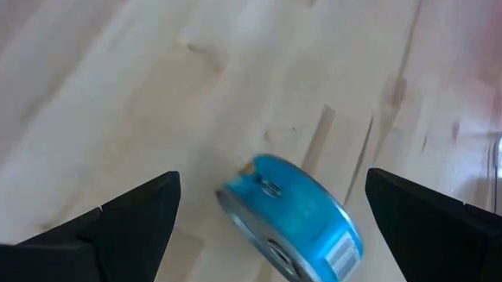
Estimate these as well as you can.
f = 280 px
[request] Tell me the along-axis distance from the gripper's tips to the blue-labelled can.
[reply] 0.9 cm
[request] What translation, sideways and vertical only, points the jaws at the blue-labelled can?
a: 0.5 cm right, 2.1 cm down
b: 0.5 cm right, 2.1 cm up
[reply] a
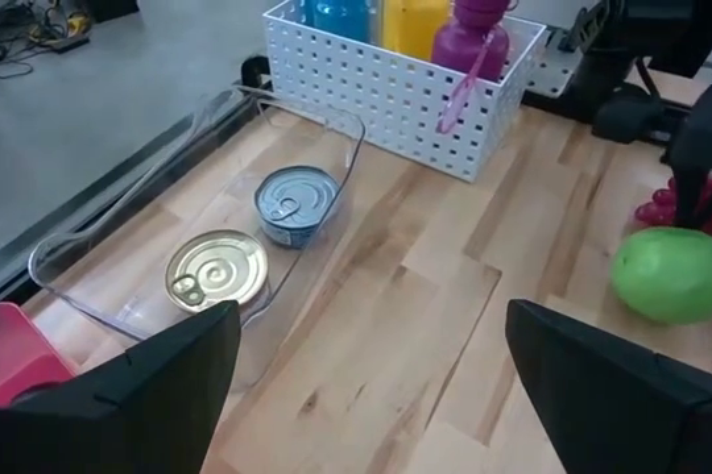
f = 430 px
[request] Tell me the along-axis distance from the gripper's tips to the apple at x=674, y=265.
a: 14.0 cm
b: 20.5 cm
[reply] b
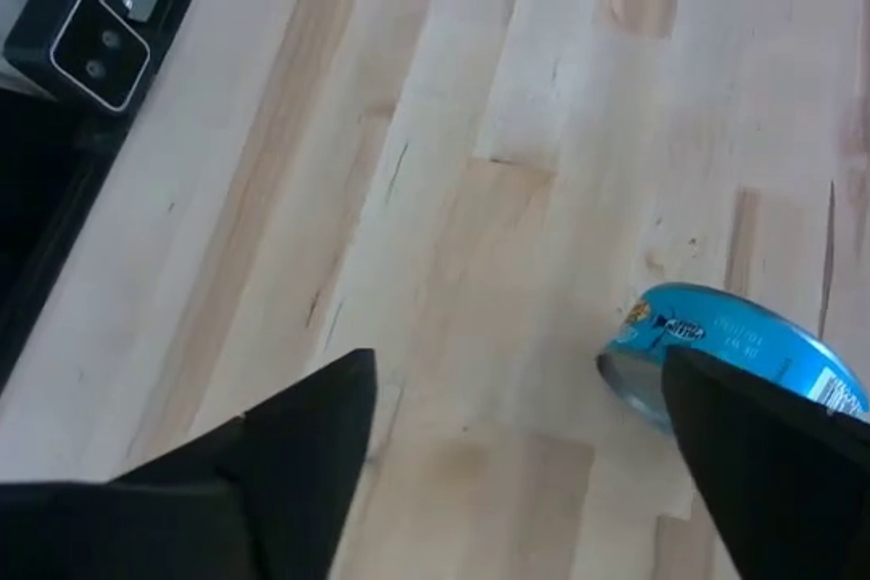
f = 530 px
[request] Tell me the along-axis distance from the gripper's tips to the blue-labelled can.
a: 5.5 cm
b: 1.0 cm
c: 3.1 cm
d: 1.8 cm
[reply] a
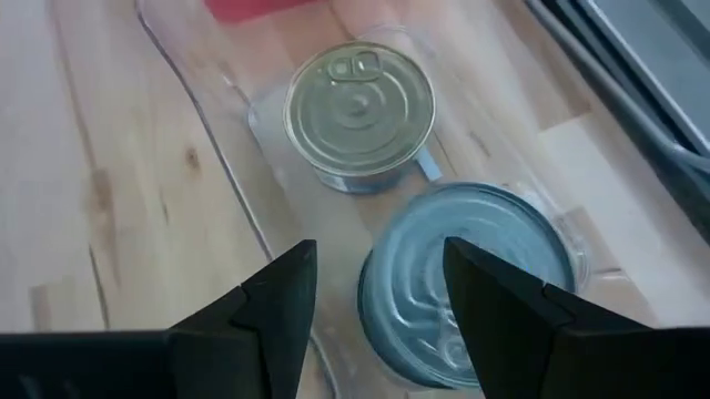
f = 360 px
[request] Tell me the along-axis distance from the gripper's tips to the can at x=358, y=106.
a: 4.7 cm
b: 11.6 cm
c: 7.4 cm
[reply] b
